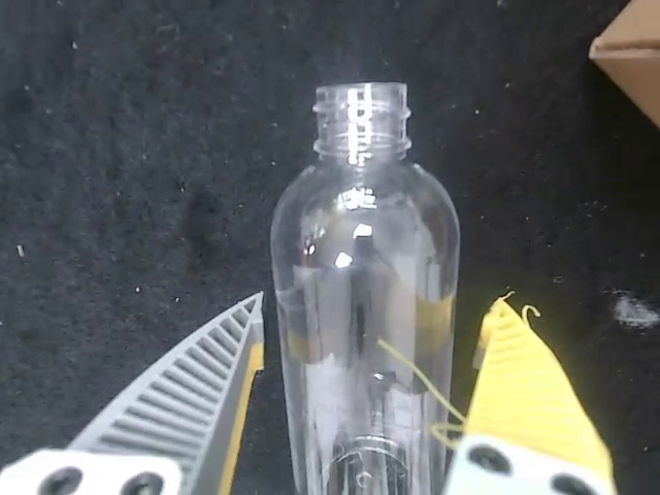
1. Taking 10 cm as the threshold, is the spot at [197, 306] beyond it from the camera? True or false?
True
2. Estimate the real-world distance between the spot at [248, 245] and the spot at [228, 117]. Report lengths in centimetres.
3.5 cm
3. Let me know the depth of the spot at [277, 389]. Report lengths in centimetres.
14.6 cm
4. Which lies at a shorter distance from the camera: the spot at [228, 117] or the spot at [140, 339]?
The spot at [228, 117]
